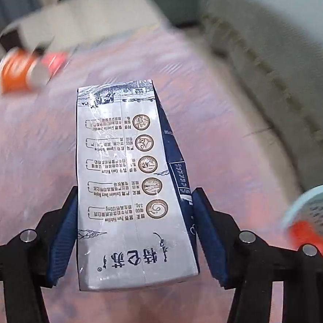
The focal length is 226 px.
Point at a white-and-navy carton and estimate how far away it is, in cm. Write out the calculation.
Location: (129, 189)
Opposite edges: (77, 190), (187, 178)
Span in the image = sqrt((187 - 77)^2 + (190 - 178)^2) = 111 px
Physical span ≈ 5.6 cm
Distance from the camera = focal length * physical span / span in the image = 226 * 5.6 / 111 = 11.4 cm
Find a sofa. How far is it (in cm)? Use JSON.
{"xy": [305, 54], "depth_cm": 40.3}
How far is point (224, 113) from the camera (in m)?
0.26
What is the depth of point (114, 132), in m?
0.12
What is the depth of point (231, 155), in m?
0.23
